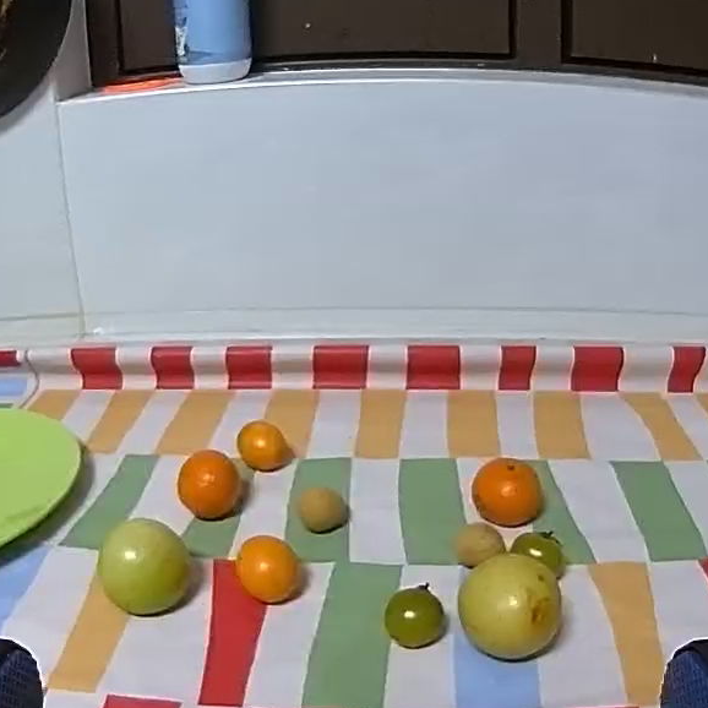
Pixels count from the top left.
<question>If this photo were placed immediately to the right of another photo, would the big yellow-green fruit at (507, 602) be closer to the join than to this photo's outer edge?</question>
<answer>no</answer>
<question>Would the small orange at (507, 491) sit on the left once the photo is rotated through 180 degrees?</question>
<answer>yes</answer>
<question>Were the photo printed and hung upside down on a wall, which of the big yellow-green fruit at (507, 602) or the small orange at (507, 491) would be seen nearer the ceiling?</question>
<answer>the big yellow-green fruit</answer>
